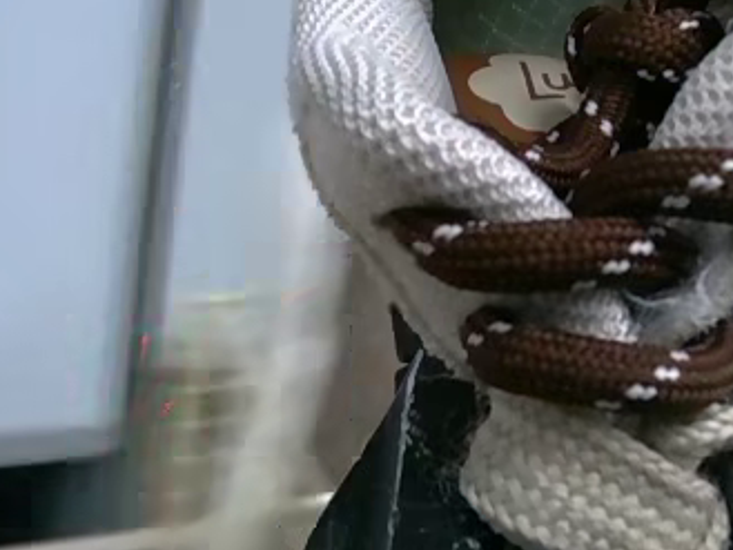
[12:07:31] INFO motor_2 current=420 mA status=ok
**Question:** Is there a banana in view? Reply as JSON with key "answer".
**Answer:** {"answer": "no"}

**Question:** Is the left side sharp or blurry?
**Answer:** Mostly blurry

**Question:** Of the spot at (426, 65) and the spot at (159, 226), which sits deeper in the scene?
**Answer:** the spot at (159, 226)

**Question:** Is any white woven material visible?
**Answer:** Yes, white woven material is visible.

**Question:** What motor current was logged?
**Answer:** The logged motor current was 420 mA.

